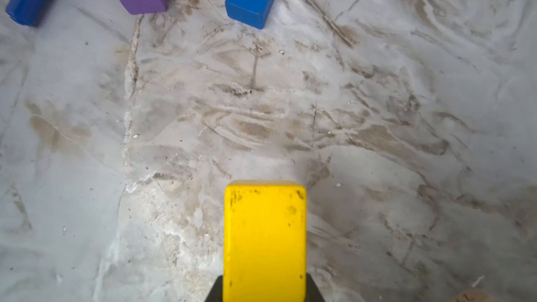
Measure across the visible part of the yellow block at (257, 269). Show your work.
Physical size ≈ 2.9 cm
Edges: (224, 269), (305, 270)
Size in the image = sqrt((305 - 224)^2 + (270 - 269)^2) = 81 px
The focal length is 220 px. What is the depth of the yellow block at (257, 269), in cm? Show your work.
Distance from the camera = focal length * physical size / size in the image = 220 * 2.9 / 81 = 7.9 cm
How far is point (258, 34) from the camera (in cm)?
17.4
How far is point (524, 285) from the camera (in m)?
0.151
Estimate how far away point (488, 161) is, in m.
0.160
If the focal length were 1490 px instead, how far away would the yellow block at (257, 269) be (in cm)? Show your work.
Distance from the camera = focal length * physical size / size in the image = 1490 * 2.9 / 81 = 53.3 cm
